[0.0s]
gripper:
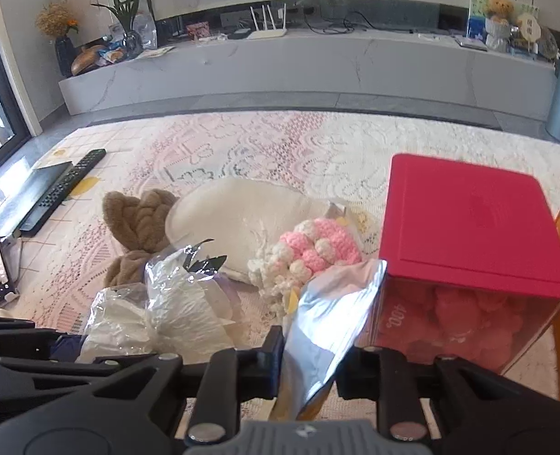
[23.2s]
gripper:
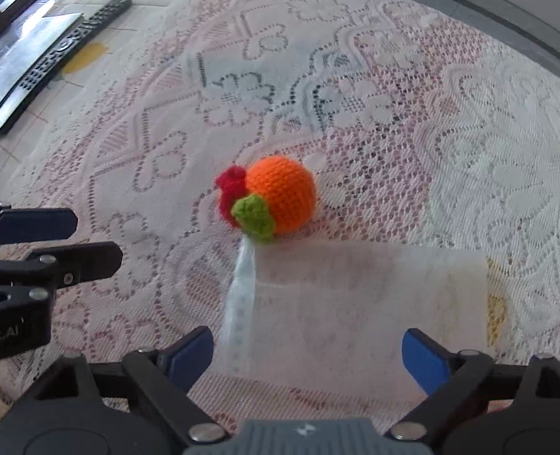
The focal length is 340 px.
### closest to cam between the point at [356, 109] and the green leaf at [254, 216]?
green leaf at [254, 216]

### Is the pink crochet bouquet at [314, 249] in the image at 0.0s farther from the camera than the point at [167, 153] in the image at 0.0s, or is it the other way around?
point at [167, 153] in the image at 0.0s

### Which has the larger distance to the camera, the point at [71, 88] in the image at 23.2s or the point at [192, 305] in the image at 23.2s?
point at [71, 88] in the image at 23.2s

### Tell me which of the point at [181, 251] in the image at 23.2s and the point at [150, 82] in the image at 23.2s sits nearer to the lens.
point at [181, 251] in the image at 23.2s

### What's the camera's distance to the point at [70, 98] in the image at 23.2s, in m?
0.278

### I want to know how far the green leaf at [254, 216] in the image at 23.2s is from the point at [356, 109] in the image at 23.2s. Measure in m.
0.120

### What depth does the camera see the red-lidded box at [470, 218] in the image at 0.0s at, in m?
0.181

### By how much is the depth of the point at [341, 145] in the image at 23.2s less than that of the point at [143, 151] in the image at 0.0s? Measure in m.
0.332

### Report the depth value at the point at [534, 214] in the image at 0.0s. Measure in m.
0.176

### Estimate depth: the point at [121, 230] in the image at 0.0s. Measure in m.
0.291

